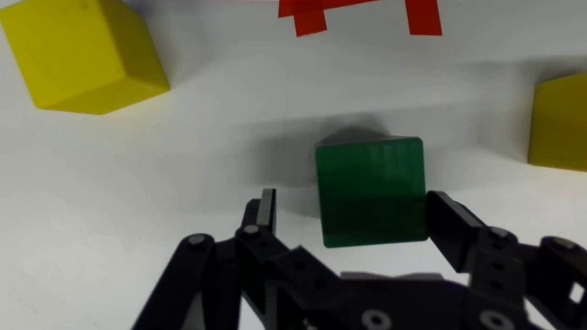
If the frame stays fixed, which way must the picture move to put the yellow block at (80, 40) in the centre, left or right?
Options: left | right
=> right
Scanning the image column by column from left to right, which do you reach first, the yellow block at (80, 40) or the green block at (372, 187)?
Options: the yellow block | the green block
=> the yellow block
